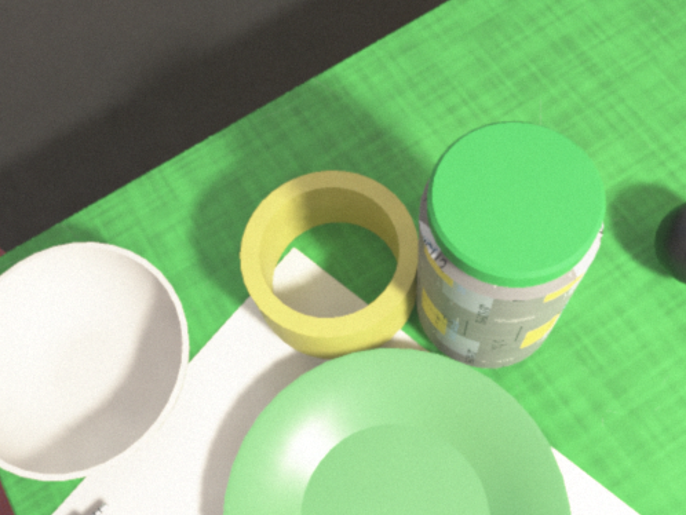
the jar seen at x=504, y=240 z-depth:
32.0 cm
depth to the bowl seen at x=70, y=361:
46.4 cm
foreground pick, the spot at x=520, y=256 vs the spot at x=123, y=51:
The spot at x=520, y=256
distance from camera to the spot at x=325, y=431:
43.4 cm
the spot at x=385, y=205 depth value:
43.7 cm
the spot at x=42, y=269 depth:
45.2 cm
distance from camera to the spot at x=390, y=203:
43.7 cm
